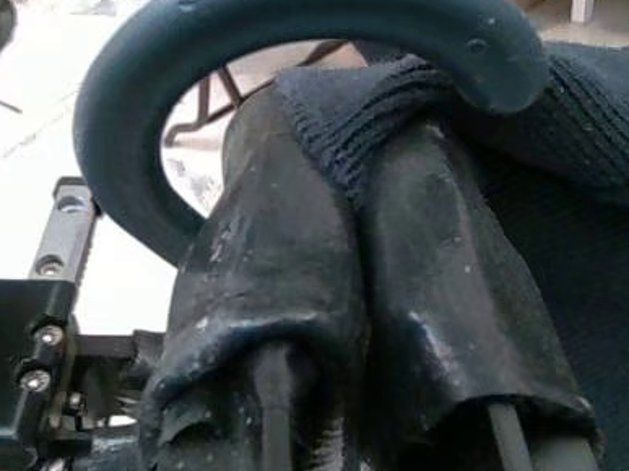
Query: Distance from the spot at pixel (329, 259) to the spot at pixel (608, 267) in mm?
Result: 56mm
Query: Let me check the distance from the spot at pixel (369, 207) to the spot at pixel (108, 194). I need it in mm.
Result: 31mm
Query: which one closer to camera, the spot at pixel (608, 267) or the spot at pixel (285, 15)?
Result: The spot at pixel (285, 15)
Query: what is distance of the spot at pixel (369, 207) to the camera
I need it in mm.
Result: 66mm
Query: Give the 3D distance separating the spot at pixel (285, 15) and the spot at pixel (551, 109). I need it in mm.
Result: 37mm
